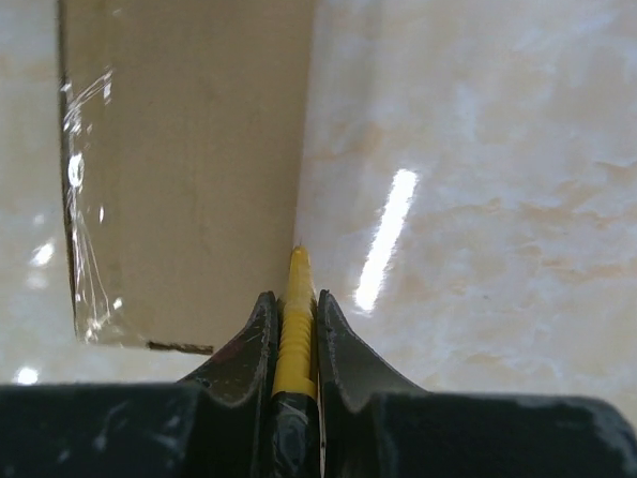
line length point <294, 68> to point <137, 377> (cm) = 19.4
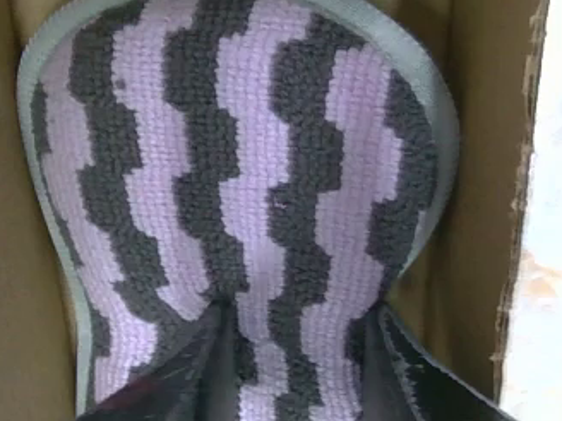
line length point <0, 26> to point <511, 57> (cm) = 9.6
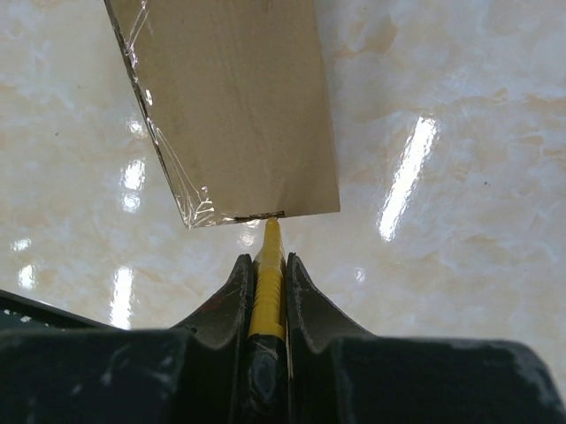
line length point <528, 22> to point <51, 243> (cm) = 36.6
